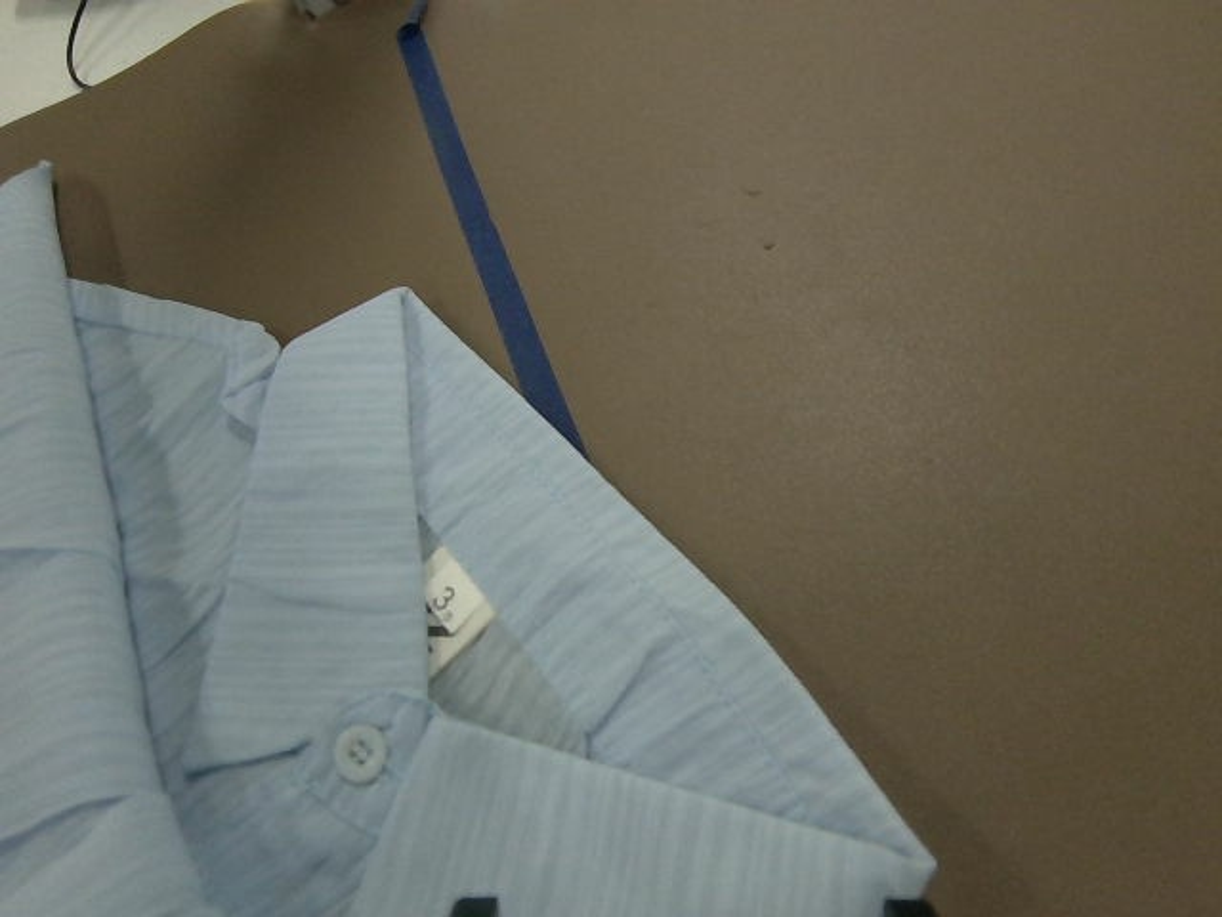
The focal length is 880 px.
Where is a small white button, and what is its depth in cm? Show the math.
Location: (363, 744)
Opposite edges: (360, 725), (360, 784)
Size in pixels = 784 - 725 = 59 px
True size: about 1.3 cm
Depth = focal length * true size / size in pixels = 880 * 1.3 / 59 = 19.4 cm
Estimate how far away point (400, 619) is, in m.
0.217
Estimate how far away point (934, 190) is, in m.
0.246
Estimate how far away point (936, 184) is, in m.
0.246
